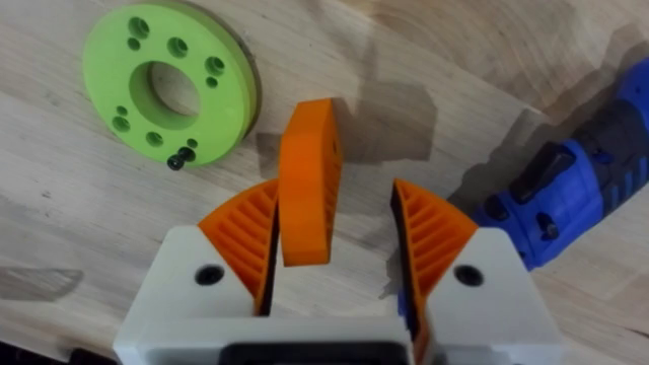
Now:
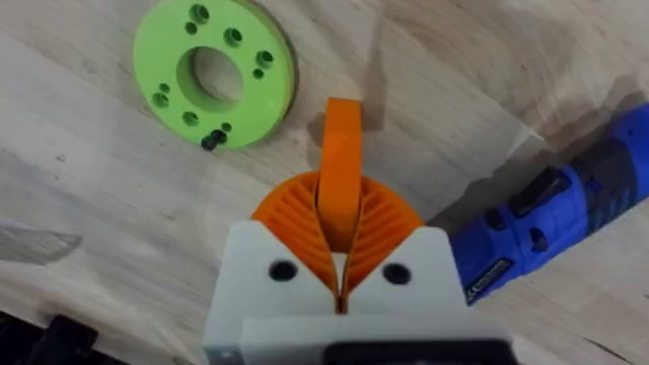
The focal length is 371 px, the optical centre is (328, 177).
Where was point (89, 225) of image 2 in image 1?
[87, 258]
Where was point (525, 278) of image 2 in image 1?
[543, 269]
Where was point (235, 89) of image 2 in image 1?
[193, 102]
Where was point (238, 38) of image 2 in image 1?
[184, 47]
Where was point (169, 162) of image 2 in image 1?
[149, 186]
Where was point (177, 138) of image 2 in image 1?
[149, 160]
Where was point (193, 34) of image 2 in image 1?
[137, 50]
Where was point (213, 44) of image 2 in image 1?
[159, 57]
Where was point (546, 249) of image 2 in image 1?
[557, 237]
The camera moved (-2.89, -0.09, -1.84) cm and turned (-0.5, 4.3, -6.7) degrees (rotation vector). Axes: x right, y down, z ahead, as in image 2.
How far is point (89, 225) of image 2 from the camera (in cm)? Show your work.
In image 1: (87, 258)
Lens distortion: small
Corrected for the turn = (87, 258) rotated by (0.5, -4.3, 6.7) degrees = (38, 227)
Parallax in x = 38 − 89 = -51 px
Pixels from centre = 38 − 328 = -290 px
Depth = (focal length × move right − pixels from centre × move ahead) ÷ parallax = (371 × (-2.89) − (-290) × (-1.84)) ÷ (-51) = (-1072.19 − 533.6) ÷ (-51) = -1605.79 ÷ (-51) = 31.5 cm
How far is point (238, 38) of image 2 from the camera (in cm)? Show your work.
In image 1: (184, 47)
Lens distortion: small
Corrected for the turn = (184, 47) rotated by (0.5, -4.3, 6.7) degrees = (168, 21)
Parallax in x = 168 − 238 = -70 px
Pixels from centre = 168 − 328 = -160 px
Depth = (focal length × move right − pixels from centre × move ahead) ÷ parallax = (371 × (-2.89) − (-160) × (-1.84)) ÷ (-70) = (-1072.19 − 294.4) ÷ (-70) = -1366.59 ÷ (-70) = 19.5 cm
